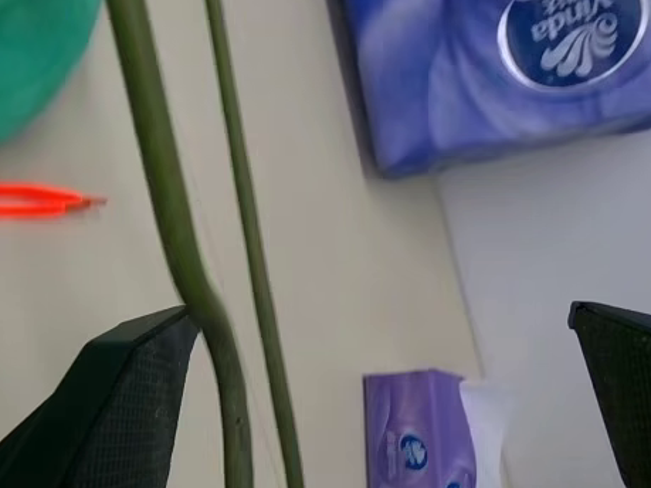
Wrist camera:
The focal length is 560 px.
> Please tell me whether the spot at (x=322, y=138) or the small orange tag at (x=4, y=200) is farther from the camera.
the spot at (x=322, y=138)
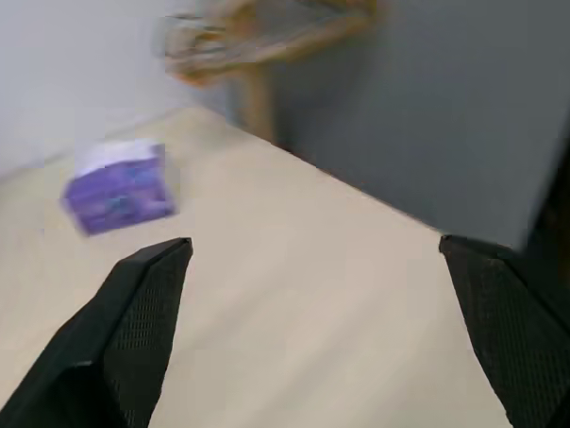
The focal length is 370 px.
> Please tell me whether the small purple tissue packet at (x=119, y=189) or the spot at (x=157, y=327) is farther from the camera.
the small purple tissue packet at (x=119, y=189)
